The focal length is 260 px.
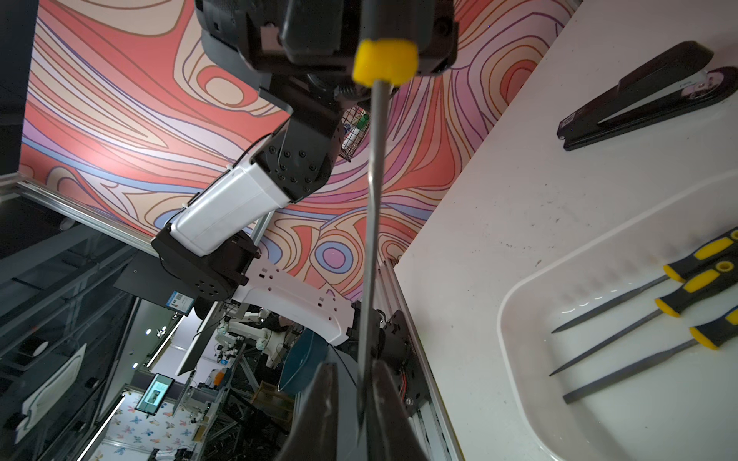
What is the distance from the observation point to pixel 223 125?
62.3 cm

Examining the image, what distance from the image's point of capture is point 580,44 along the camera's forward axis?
0.485 metres

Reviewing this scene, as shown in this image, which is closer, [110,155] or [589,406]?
[589,406]

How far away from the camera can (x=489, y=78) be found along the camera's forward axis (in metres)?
0.626

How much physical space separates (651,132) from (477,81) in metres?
0.392

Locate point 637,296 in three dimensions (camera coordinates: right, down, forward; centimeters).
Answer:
(28.1, 6.2, 25.6)

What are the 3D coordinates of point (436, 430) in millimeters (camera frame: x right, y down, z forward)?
(119, 278, 384)

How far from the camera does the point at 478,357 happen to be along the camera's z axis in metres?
0.379

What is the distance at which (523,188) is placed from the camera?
17.75 inches

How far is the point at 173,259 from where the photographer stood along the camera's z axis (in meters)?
0.340

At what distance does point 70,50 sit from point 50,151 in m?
0.234

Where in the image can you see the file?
[373,200]

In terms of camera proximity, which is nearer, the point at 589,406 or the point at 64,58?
the point at 589,406

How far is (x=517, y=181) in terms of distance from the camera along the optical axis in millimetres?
472

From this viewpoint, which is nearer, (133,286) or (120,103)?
(120,103)

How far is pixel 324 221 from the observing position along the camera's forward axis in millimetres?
747

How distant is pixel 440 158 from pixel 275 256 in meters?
0.542

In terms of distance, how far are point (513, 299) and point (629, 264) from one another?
0.108 meters
